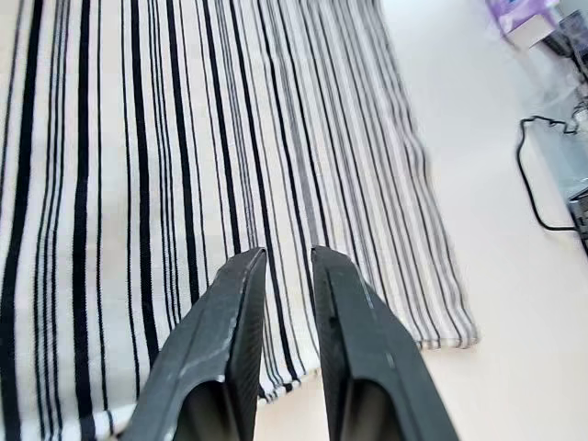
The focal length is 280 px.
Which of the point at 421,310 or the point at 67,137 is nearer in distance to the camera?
the point at 67,137

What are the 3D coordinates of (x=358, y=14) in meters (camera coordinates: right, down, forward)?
(0.066, -0.220, 0.277)

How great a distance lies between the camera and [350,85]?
24.6 centimetres

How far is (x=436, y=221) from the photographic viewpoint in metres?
0.245

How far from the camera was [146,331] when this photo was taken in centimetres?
12.1

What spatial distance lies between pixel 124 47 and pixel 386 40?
0.824 ft

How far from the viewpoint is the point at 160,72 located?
6.27 inches

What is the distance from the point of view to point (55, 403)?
0.100 metres

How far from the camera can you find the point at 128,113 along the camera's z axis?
0.473ft

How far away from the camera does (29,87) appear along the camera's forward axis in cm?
12.4

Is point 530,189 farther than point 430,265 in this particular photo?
Yes

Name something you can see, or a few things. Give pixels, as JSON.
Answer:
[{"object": "dark cable", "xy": [527, 186]}]

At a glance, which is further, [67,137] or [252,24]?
[252,24]

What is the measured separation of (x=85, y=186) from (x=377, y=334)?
0.136 m

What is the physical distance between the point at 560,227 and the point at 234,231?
19.02 inches

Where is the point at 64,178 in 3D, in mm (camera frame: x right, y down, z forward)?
(-100, -25, 122)

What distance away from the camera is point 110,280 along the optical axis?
0.120m

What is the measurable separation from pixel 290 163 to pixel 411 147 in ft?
0.436
